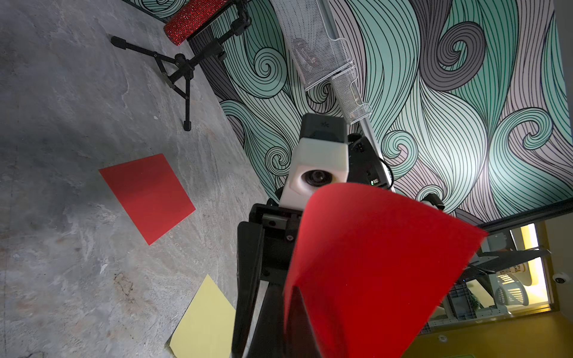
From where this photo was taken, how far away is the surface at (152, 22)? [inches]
20 in from the camera.

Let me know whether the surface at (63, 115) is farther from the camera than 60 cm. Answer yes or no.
No.

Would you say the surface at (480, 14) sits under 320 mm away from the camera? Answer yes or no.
No.

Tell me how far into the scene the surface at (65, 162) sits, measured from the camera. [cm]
25 cm from the camera.

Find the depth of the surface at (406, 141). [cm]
Maybe 71 cm.

